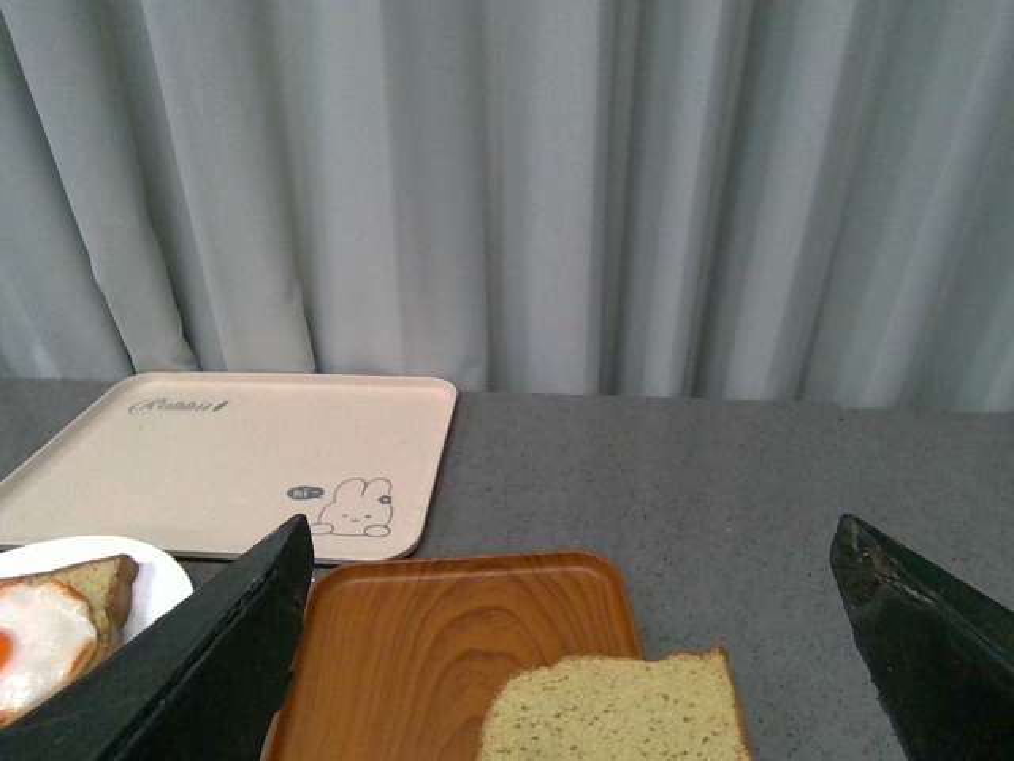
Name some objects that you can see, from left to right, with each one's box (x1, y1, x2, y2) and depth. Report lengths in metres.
white plate: [0, 536, 193, 642]; 0.416 m
fried egg: [0, 582, 97, 726]; 0.355 m
bread slice: [0, 555, 138, 674]; 0.382 m
gray curtain: [0, 0, 1014, 411]; 0.615 m
brown wooden tray: [265, 552, 642, 761]; 0.403 m
bread slice: [478, 647, 751, 761]; 0.341 m

